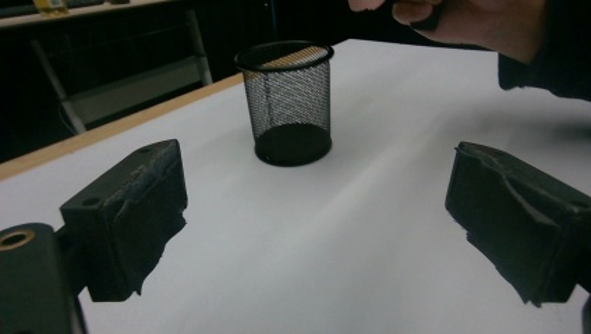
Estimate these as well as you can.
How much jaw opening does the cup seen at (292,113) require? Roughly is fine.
About 8 centimetres.
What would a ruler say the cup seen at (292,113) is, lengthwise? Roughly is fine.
About 13 centimetres.
